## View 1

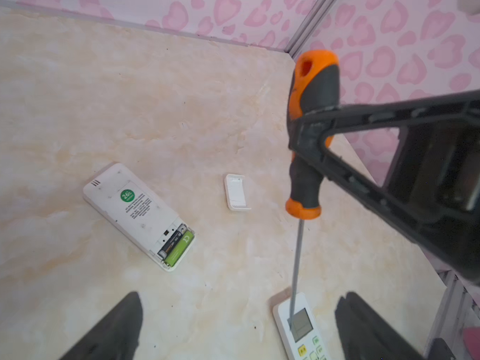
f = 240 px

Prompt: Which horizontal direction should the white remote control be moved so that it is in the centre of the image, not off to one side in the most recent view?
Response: right

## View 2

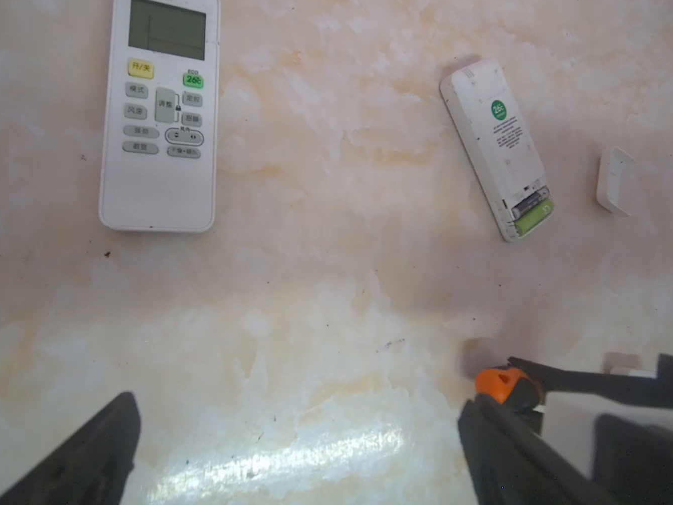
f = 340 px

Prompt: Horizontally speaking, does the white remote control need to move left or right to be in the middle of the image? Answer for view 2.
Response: left

